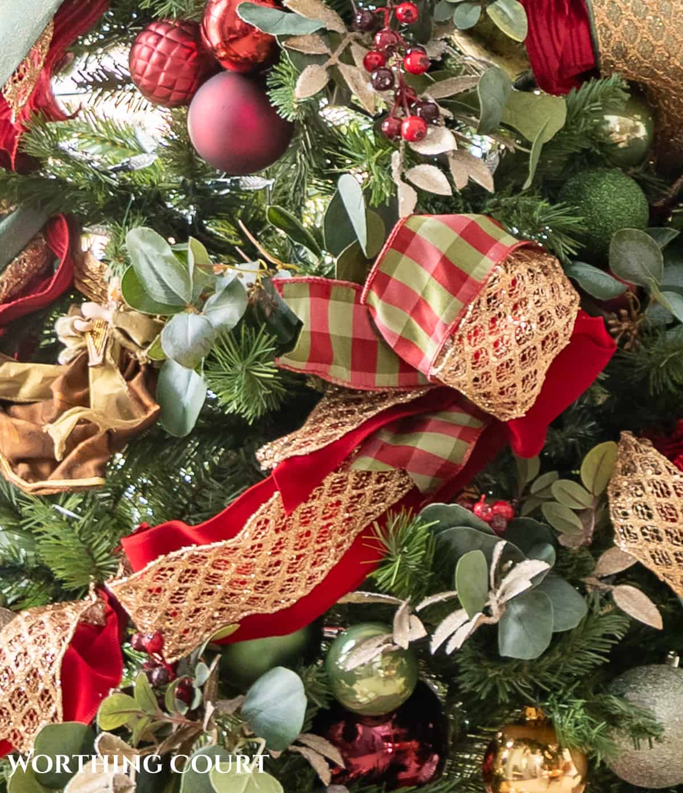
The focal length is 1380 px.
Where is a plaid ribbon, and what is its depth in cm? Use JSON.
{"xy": [402, 334], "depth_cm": 86.6}
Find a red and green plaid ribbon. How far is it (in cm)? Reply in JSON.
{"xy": [431, 280], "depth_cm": 85.2}
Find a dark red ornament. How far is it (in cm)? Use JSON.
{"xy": [389, 743], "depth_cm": 96.3}
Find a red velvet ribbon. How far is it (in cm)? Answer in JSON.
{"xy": [332, 454], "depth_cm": 90.8}
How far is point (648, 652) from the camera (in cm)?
103.1
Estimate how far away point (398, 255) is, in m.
0.86
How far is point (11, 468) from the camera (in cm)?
95.6
